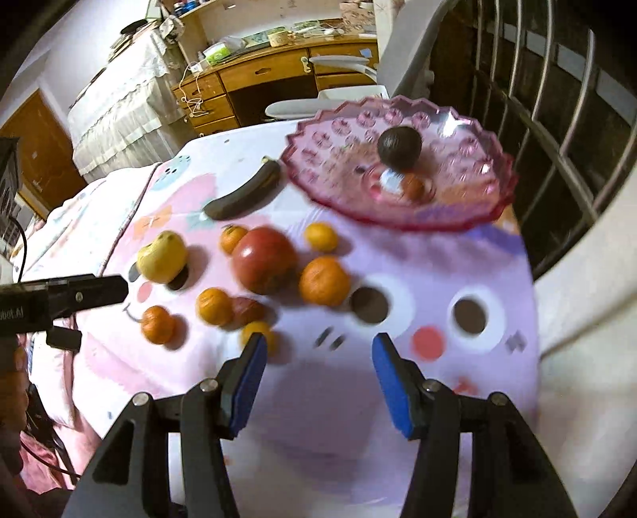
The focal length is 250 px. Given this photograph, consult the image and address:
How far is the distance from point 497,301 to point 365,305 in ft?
0.459

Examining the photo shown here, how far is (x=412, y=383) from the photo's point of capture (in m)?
0.071

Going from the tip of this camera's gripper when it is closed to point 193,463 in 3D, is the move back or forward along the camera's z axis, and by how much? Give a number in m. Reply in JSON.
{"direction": "back", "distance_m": 0.089}

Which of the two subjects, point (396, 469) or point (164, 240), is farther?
point (164, 240)

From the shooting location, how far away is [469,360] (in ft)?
0.595

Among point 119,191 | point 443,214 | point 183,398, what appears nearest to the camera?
point 183,398

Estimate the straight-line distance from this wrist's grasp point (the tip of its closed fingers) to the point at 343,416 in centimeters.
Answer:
10.2

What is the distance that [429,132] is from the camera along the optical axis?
287 millimetres

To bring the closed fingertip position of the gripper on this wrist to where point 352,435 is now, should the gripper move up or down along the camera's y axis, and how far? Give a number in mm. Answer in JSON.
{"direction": "down", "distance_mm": 99}

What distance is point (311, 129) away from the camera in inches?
11.16

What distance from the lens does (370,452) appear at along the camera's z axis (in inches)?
6.39

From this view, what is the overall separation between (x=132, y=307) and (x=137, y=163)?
1705 mm

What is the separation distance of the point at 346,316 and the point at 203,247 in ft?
0.690

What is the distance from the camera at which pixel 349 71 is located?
823 millimetres

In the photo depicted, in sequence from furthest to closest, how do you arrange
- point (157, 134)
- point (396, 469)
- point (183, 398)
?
point (157, 134), point (396, 469), point (183, 398)

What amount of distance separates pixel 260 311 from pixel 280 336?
0.030 metres

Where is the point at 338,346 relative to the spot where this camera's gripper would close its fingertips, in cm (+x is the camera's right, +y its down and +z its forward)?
(1.6, 2.8, 8.3)

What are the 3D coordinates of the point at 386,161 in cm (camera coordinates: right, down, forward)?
(8.5, -14.5, 28.0)

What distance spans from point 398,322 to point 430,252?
8.6 centimetres

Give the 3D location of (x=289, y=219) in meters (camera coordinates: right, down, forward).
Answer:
(-0.037, -0.068, 0.293)

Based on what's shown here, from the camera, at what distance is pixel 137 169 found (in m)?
0.777

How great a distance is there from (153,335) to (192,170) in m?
0.342

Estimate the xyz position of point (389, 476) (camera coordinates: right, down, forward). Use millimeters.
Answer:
(59, 172, 148)

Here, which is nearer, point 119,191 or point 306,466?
point 306,466

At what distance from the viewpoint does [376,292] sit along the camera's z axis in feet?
0.754

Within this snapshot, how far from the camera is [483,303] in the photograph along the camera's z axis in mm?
202
